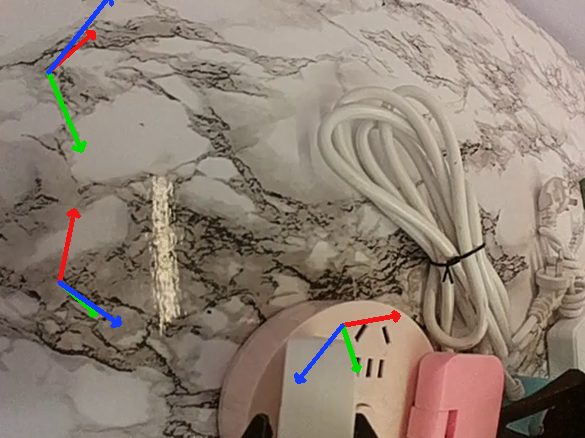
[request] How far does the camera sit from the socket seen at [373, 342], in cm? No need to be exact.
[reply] Around 15 cm.
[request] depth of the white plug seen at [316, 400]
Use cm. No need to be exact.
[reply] Roughly 8 cm from the viewpoint.
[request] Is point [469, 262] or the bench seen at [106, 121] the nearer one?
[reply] Going with the bench seen at [106, 121].
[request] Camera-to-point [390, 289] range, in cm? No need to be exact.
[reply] 20 cm from the camera.
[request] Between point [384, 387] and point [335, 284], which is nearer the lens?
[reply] That would be point [384, 387].
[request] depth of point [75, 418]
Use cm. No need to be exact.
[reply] 11 cm, roughly.
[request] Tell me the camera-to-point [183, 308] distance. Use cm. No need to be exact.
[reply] That's 14 cm.
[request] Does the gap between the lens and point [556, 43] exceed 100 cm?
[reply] no
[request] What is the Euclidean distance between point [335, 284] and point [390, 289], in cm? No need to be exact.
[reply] Best guess: 4 cm.
